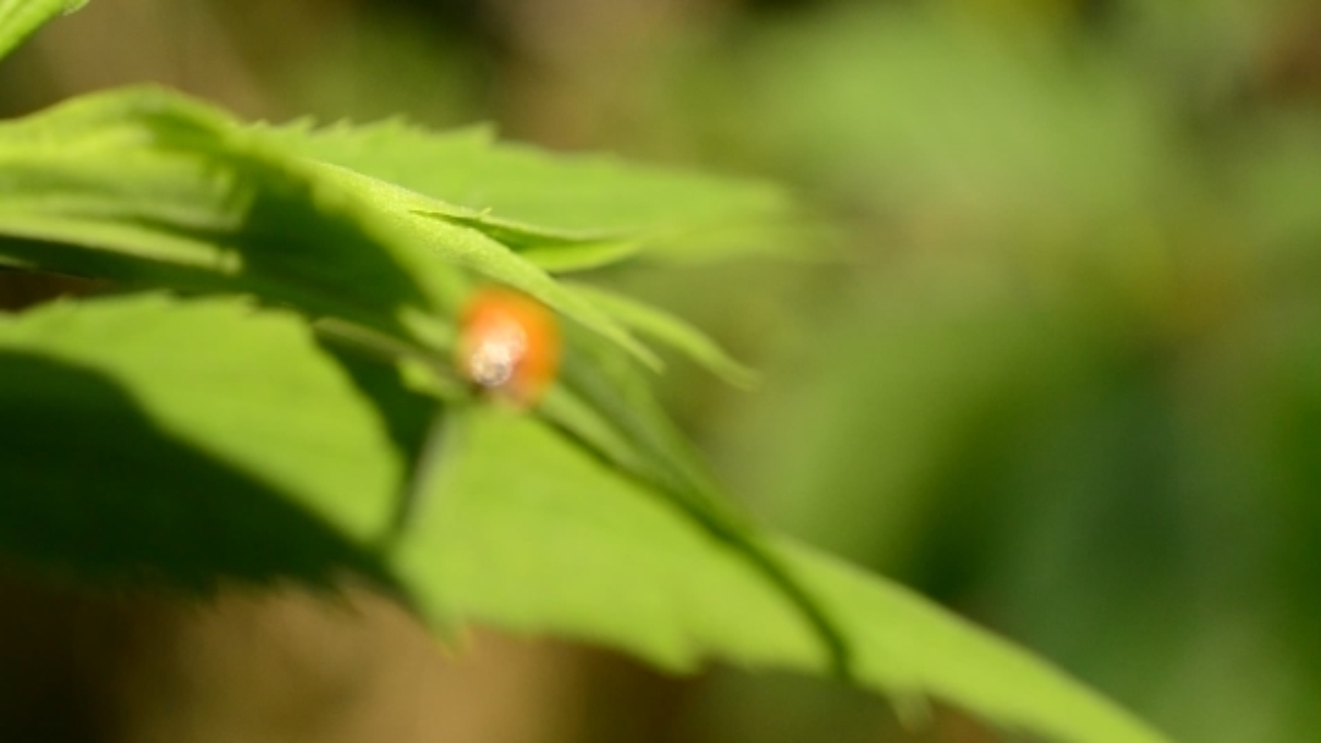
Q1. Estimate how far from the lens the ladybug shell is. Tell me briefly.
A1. Roughly 4.3 inches.

